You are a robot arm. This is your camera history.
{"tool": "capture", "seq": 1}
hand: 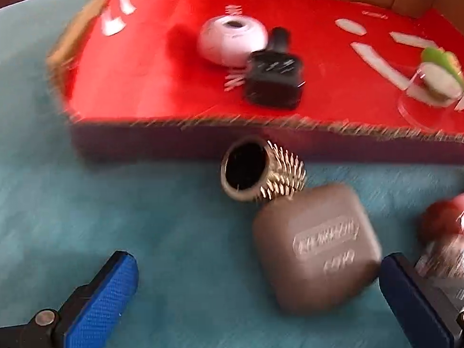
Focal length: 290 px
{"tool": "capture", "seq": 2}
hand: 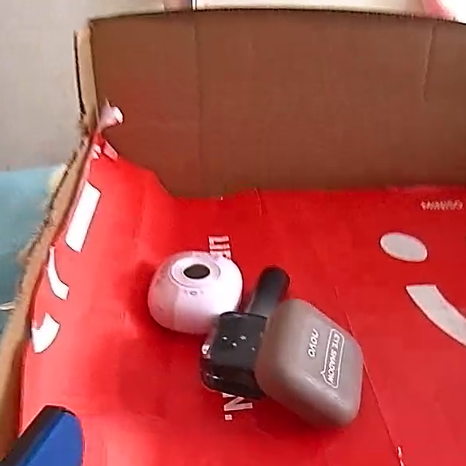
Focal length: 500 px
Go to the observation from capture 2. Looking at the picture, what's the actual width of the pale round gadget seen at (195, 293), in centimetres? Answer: In reality, the pale round gadget seen at (195, 293) is 4.6 cm wide.
